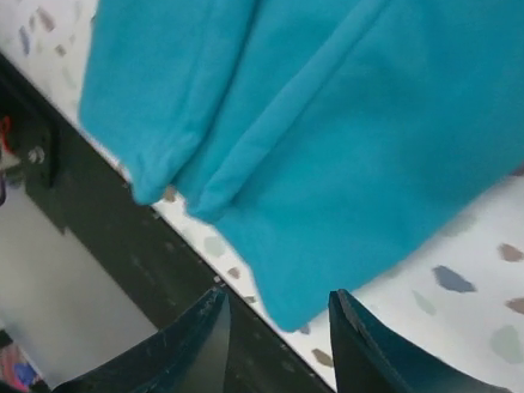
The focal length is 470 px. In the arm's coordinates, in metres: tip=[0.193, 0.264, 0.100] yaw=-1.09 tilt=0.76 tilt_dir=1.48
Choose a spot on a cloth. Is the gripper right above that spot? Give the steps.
Cloth: at (329, 96)
Going straight down, the gripper lands at: (397, 209)
Error right in the picture ≈ -0.038 m
Error up in the picture ≈ 0.044 m
Picture right, in the arm's axes = (cos(yaw), sin(yaw)) = (cos(-1.09), sin(-1.09)) = (0.462, -0.887)
Picture up, in the arm's axes = (-sin(yaw), cos(yaw)) = (0.887, 0.462)
Move = error right × picture right + error up × picture up = -0.038 × (0.462, -0.887) + 0.044 × (0.887, 0.462) = (0.021, 0.054) m
Goal = tip + move = (0.193, 0.264) + (0.021, 0.054) = (0.214, 0.318) m
Length of the move = √(0.021² + 0.054²) = 0.058 m
Lined up (within 0.02 m)? 0.058 ≥ 0.02, so no
